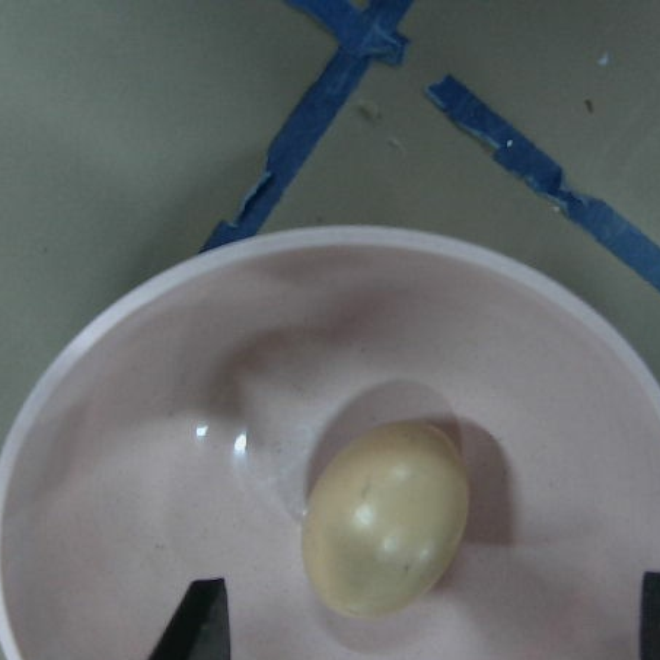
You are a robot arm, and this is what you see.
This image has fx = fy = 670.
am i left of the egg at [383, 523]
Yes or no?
no
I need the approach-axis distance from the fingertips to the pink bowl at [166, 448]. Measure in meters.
about 0.03 m
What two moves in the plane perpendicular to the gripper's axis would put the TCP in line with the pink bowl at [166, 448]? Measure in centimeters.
7 cm to the left, then 3 cm up
